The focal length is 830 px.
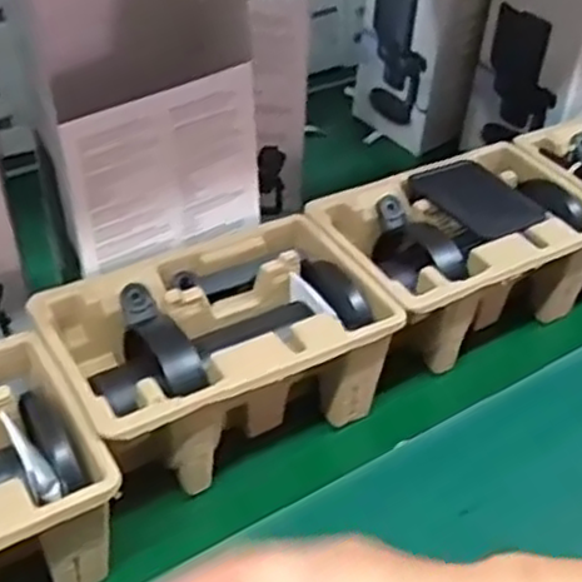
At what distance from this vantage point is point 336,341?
559 mm

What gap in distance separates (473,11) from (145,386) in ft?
1.90

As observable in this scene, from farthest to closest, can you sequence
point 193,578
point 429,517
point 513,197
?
point 429,517 > point 513,197 > point 193,578

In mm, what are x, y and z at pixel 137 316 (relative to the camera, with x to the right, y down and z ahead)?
(-108, 18, 588)

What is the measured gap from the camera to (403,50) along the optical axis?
3.002 ft

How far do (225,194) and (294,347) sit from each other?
14.8cm

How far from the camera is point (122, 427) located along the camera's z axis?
0.49 meters

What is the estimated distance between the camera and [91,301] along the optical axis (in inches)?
22.90

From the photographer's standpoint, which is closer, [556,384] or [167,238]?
[167,238]

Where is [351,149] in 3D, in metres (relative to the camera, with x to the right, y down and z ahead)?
(0.068, -0.159, 0.934)

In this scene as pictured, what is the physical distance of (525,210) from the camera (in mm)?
686

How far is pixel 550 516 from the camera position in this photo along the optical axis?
0.95 m

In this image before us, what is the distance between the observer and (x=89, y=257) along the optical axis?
603 millimetres

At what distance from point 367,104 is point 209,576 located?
75.3 cm

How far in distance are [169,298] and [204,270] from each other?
0.165ft

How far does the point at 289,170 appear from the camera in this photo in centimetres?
79.8

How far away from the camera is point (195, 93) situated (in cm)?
58.3

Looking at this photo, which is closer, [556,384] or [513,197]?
[513,197]

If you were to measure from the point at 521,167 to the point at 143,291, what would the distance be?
0.36 m

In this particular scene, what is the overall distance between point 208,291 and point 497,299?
0.25m

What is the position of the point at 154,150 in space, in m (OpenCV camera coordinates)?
(-0.095, -0.098, 0.582)

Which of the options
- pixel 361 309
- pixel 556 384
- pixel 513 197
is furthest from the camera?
pixel 556 384

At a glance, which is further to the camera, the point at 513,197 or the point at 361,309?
the point at 513,197
